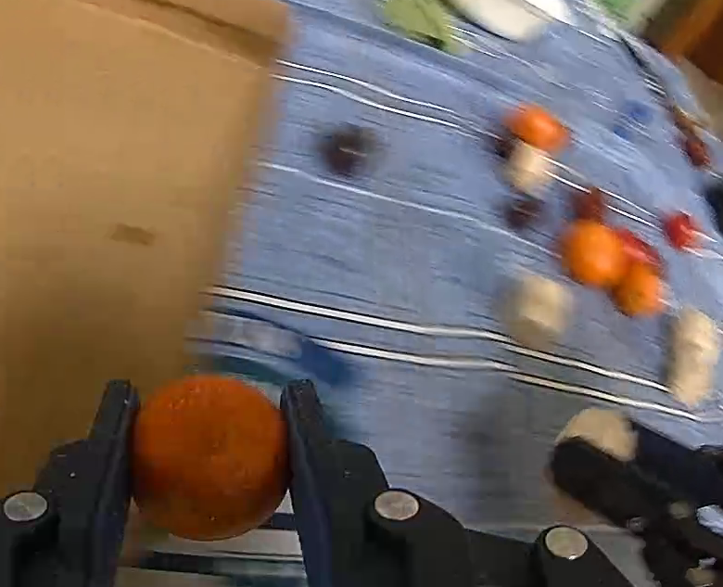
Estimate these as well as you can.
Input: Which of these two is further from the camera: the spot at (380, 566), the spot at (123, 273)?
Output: spot at (123, 273)
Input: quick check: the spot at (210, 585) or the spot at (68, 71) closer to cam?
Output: spot at (210, 585)
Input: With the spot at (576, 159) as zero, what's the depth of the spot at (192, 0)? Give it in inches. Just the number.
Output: -5.9
